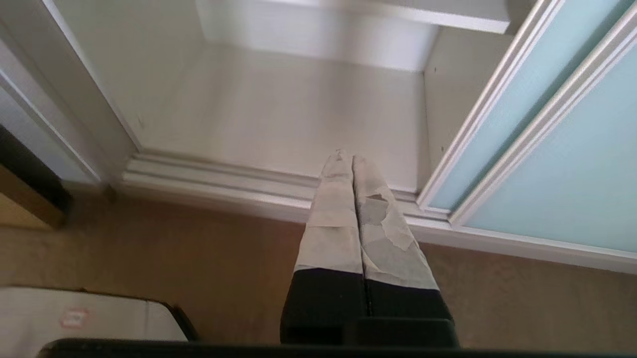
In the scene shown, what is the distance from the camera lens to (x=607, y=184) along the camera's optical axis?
0.563 metres

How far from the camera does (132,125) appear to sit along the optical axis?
2.551 feet

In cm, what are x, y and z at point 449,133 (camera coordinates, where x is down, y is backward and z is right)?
(-10.5, -70.7, 28.6)

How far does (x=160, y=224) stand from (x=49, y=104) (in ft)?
1.150

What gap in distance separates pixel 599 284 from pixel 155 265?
1.114 metres

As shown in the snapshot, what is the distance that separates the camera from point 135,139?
803mm

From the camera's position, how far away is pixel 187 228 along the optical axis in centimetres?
79.6

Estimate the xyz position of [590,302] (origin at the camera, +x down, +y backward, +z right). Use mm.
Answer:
(305, -793, 679)

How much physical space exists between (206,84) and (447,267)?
33.41 inches

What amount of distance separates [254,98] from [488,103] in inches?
25.96

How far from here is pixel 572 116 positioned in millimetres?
444

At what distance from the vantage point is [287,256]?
77.2 cm

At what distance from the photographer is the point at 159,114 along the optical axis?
2.882ft

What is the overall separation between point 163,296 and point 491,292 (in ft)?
2.538

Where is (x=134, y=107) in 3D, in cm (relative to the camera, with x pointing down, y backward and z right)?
(-17.7, -77.3, -45.0)

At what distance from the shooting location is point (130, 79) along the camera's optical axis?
744 mm

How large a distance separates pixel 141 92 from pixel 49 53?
0.243 m

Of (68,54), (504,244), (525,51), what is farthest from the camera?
(504,244)

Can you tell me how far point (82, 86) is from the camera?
2.051 ft

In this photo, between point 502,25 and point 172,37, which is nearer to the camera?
point 502,25

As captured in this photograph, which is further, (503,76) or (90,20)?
(90,20)

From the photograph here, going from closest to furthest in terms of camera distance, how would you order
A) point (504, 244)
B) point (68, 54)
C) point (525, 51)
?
point (525, 51) < point (68, 54) < point (504, 244)

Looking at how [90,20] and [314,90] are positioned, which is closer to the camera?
[90,20]
